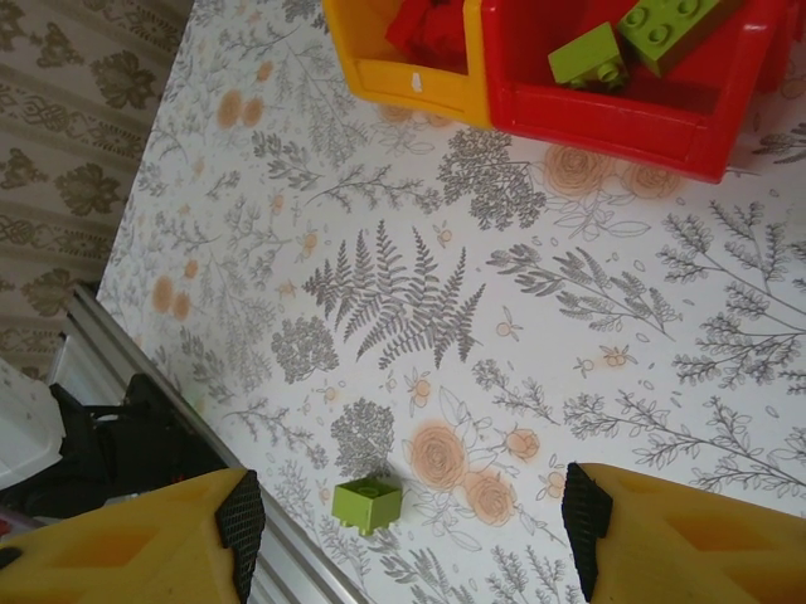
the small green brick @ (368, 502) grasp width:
4 centimeters
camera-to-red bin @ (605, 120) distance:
23 centimeters
